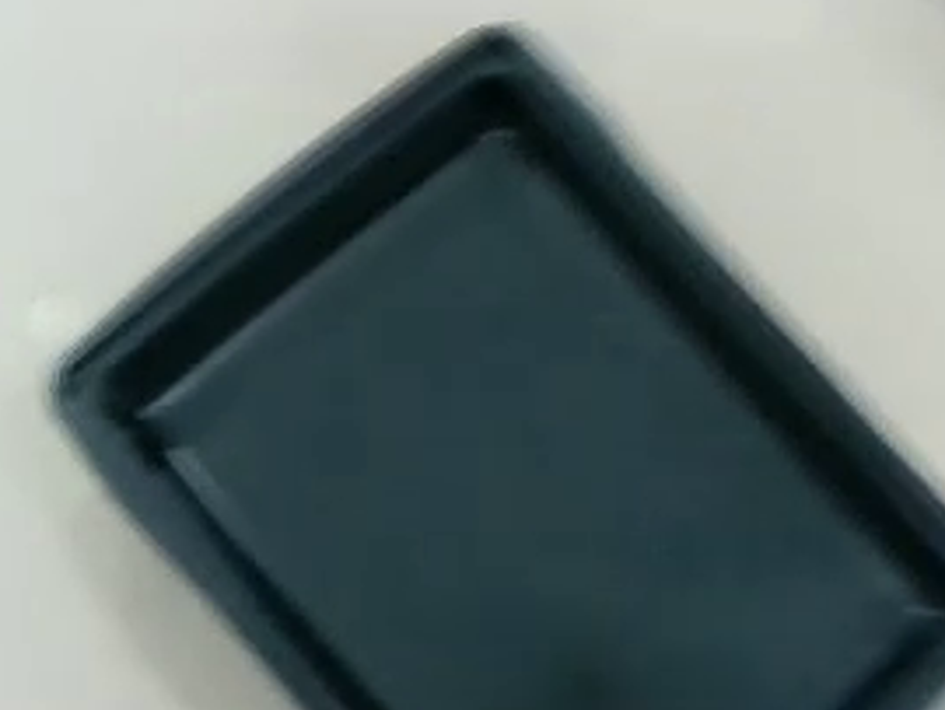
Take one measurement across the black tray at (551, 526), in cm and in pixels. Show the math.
Real size ≈ 13.1 cm
Edges: (309, 705), (750, 306)
Apparent size = √((750 − 309)² + (705 − 306)²) = 595 px
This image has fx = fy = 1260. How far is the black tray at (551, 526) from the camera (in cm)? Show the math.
Distance from the camera = focal length × real size ÷ apparent size = 1260 × 13.1 ÷ 595 = 27.7 cm
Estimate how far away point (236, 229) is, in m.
0.27
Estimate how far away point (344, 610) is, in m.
0.29
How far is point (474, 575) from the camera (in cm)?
29.3
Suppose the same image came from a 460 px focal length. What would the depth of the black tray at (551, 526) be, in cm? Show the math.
Distance from the camera = focal length × real size ÷ apparent size = 460 × 13.1 ÷ 595 = 10.1 cm
